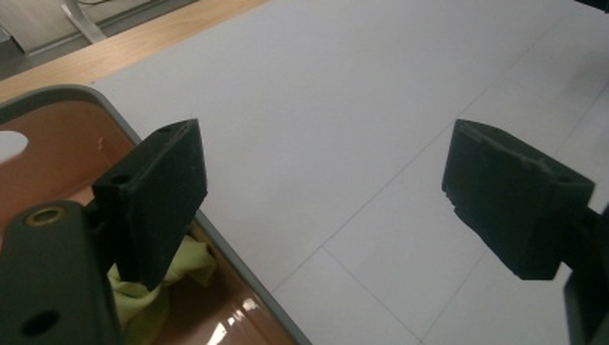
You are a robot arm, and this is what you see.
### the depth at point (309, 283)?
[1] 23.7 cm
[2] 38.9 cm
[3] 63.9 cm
[1] 23.7 cm

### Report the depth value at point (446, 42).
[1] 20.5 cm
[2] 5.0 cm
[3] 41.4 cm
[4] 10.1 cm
[3] 41.4 cm

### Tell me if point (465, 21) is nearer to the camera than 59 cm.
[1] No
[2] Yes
[2] Yes

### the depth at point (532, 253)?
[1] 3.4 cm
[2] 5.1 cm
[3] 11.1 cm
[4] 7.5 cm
[4] 7.5 cm

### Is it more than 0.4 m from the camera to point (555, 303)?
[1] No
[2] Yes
[1] No

